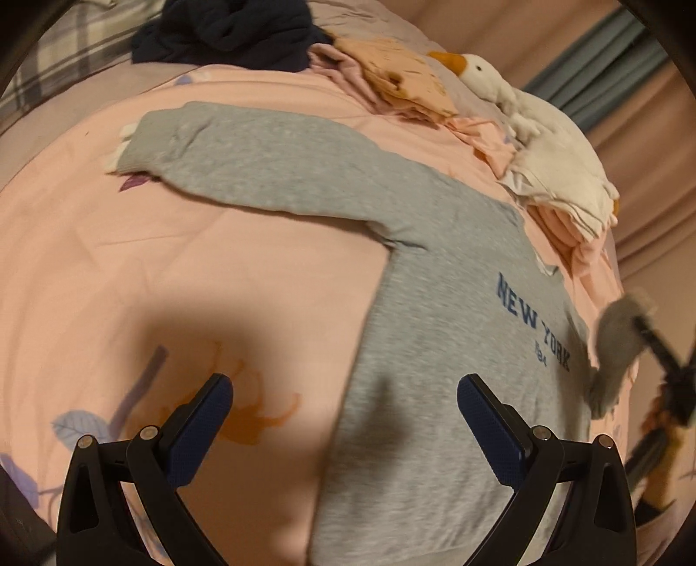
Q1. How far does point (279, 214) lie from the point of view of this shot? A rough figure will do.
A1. Roughly 18 cm from the viewpoint.

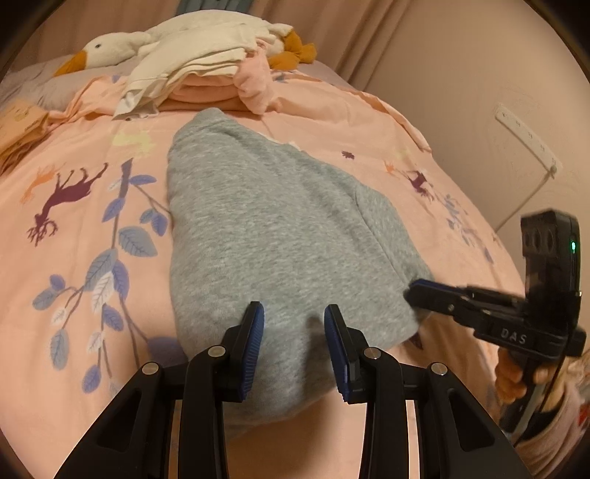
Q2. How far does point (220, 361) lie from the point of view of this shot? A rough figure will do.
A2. Roughly 7 cm from the viewpoint.

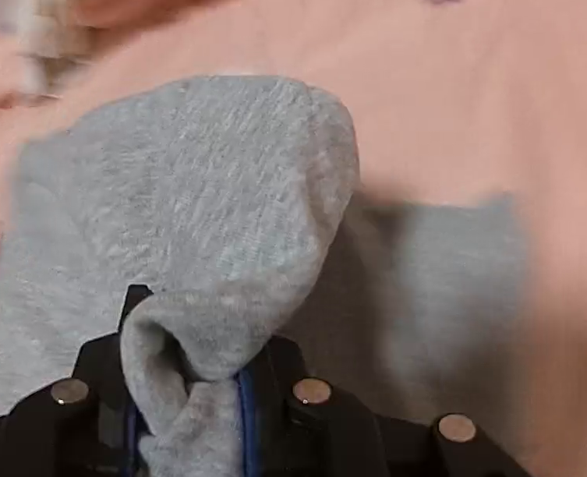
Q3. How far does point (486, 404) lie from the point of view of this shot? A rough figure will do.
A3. Roughly 16 cm from the viewpoint.

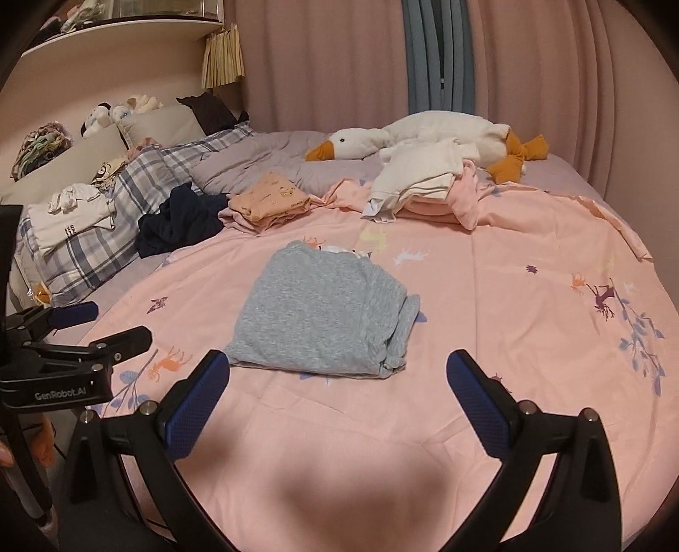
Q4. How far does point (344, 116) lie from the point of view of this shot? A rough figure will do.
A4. Roughly 129 cm from the viewpoint.

